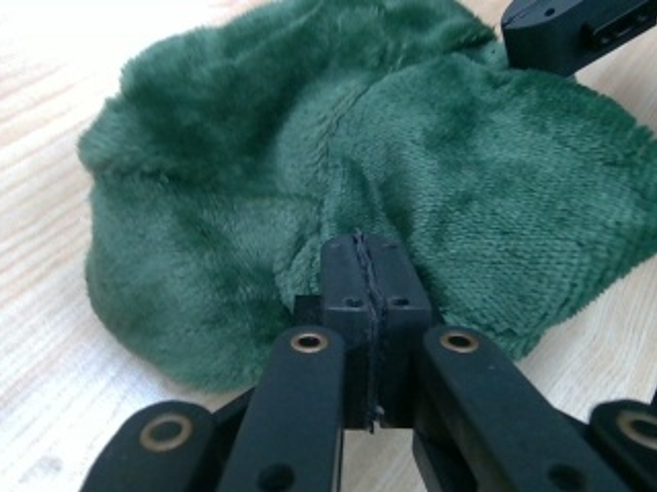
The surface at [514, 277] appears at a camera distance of 9.1 cm.
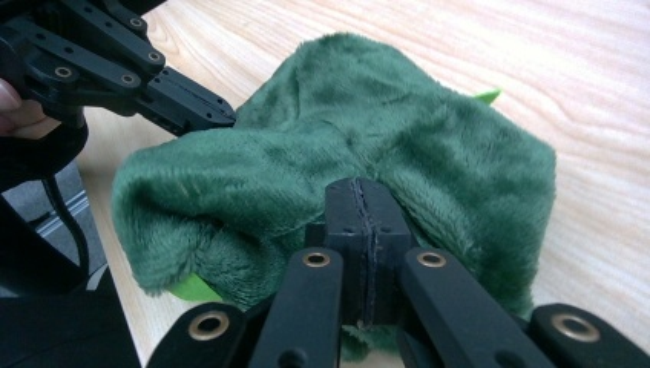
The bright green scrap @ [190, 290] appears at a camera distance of 11.4 cm.
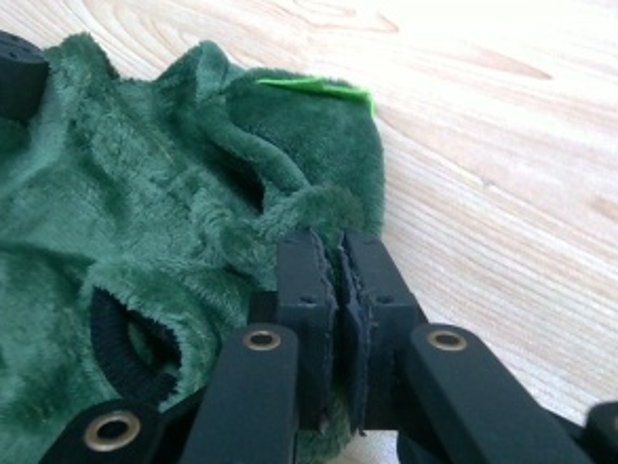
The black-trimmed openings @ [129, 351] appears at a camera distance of 10.5 cm.
